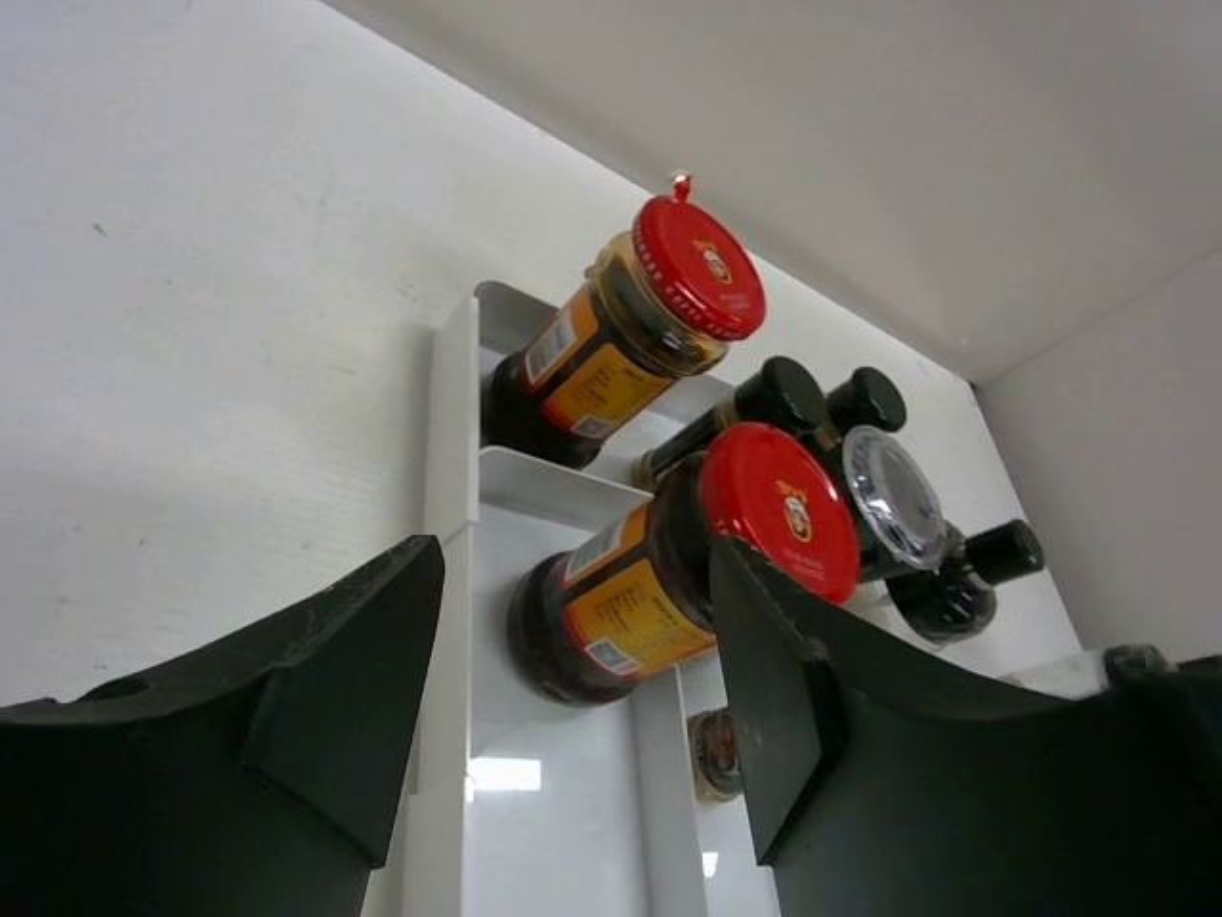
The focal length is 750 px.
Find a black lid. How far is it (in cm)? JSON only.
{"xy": [1007, 553], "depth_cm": 31.9}
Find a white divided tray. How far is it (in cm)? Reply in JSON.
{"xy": [548, 810], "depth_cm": 28.7}
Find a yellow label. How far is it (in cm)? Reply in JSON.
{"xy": [625, 621], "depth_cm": 26.0}
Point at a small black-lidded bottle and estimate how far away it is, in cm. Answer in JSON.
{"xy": [783, 396], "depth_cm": 33.9}
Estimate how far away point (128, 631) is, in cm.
23.4
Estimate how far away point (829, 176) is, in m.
0.62
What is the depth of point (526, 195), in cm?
48.3
